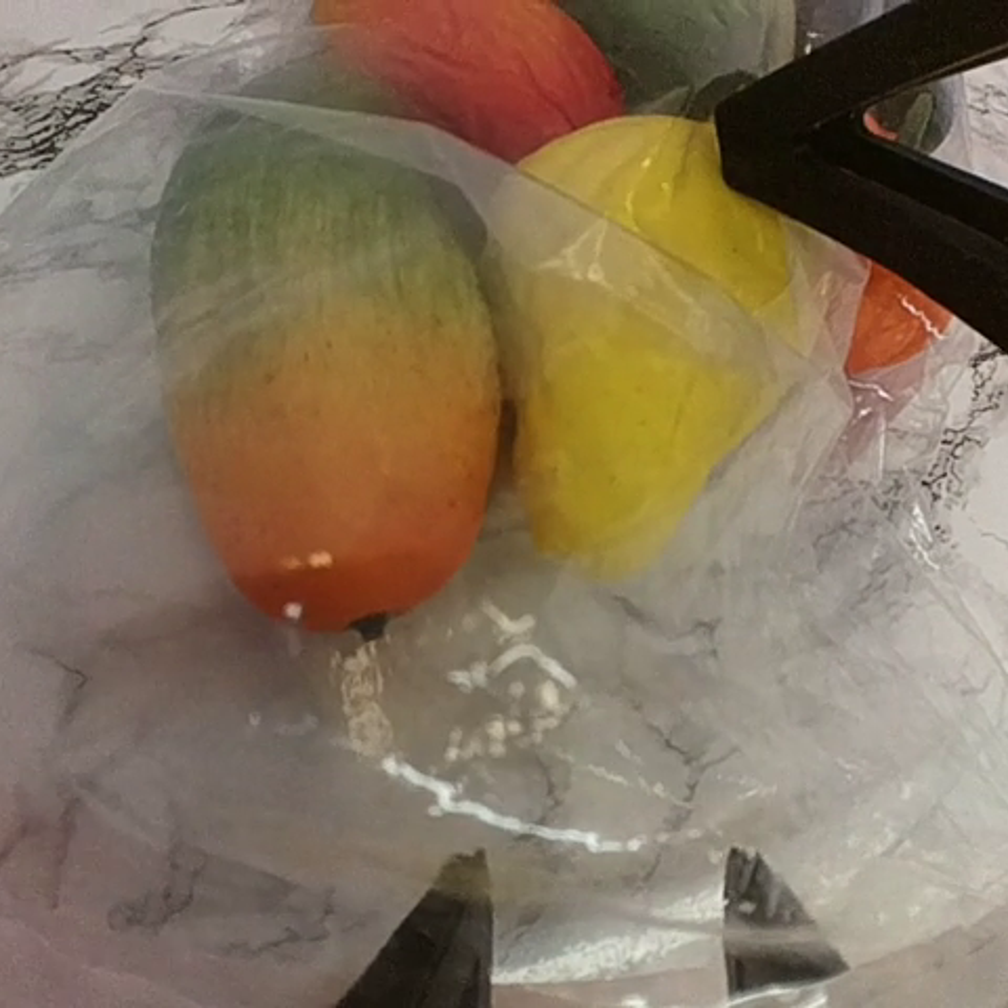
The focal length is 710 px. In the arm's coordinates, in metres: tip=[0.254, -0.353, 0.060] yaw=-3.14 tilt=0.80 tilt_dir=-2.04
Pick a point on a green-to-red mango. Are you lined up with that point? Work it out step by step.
Green-to-red mango: pixel (507, 74)
Spot straight below the gripper: (504, 834)
Offset right in the image: about -0.019 m
Offset up in the image: about 0.156 m
Image right, in the arm's axes = (cos(yaw), sin(yaw)) = (cos(-3.14), sin(-3.14)) = (-1.000, -0.002)
Image up, in the arm's axes = (-sin(yaw), cos(yaw)) = (0.002, -1.000)
Move = offset right * image right + offset up * image up = -0.019 * (-1.000, -0.002) + 0.156 * (0.002, -1.000) = (0.019, -0.156) m
New position = tip + move = (0.254, -0.353) + (0.019, -0.156) = (0.273, -0.509) m
Length of the move = sqrt(0.019^2 + (-0.156)^2) = 0.157 m
Lined up (within 0.02 m)? 0.157 >= 0.02, so no
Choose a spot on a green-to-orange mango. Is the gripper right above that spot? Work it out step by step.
Green-to-orange mango: pixel (324, 320)
Spot straight below the gripper: (504, 834)
Offset right in the image: about -0.045 m
Offset up in the image: about 0.079 m
Image right, in the arm's axes = (cos(yaw), sin(yaw)) = (cos(-3.14), sin(-3.14)) = (-1.000, -0.002)
Image up, in the arm's axes = (-sin(yaw), cos(yaw)) = (0.002, -1.000)
Move = offset right * image right + offset up * image up = -0.045 * (-1.000, -0.002) + 0.079 * (0.002, -1.000) = (0.045, -0.079) m
New position = tip + move = (0.254, -0.353) + (0.045, -0.079) = (0.299, -0.432) m
Length of the move = sqrt(0.045^2 + (-0.079)^2) = 0.091 m
Lined up (within 0.02 m)? 0.091 >= 0.02, so no
